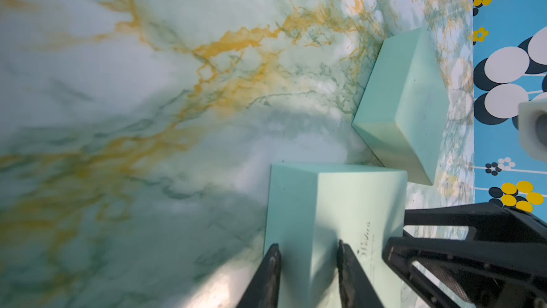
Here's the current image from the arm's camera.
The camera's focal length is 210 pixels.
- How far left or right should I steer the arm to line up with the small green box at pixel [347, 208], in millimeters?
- Right 22 millimeters
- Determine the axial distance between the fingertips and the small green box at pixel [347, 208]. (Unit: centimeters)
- 1.5 centimeters
